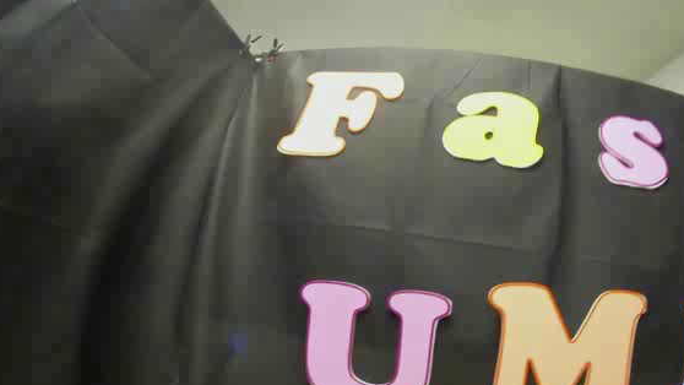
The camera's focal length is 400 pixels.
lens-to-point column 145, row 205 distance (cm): 71.5
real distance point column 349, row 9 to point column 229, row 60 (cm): 148.6
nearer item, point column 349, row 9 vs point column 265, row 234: point column 265, row 234
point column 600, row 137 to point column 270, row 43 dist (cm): 97.4
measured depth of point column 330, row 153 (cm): 84.8
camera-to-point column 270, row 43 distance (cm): 115.0
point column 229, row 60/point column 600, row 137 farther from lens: point column 229, row 60
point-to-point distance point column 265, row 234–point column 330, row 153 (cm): 23.5
